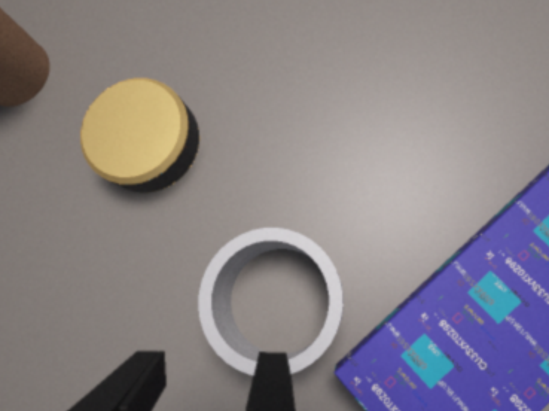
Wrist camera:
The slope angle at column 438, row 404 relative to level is 0°.
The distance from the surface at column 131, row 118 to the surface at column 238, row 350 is 187 mm.
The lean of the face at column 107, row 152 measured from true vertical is 90°.
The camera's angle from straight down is 16°.
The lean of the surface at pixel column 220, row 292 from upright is 0°.
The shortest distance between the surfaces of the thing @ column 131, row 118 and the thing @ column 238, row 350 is 78 mm.
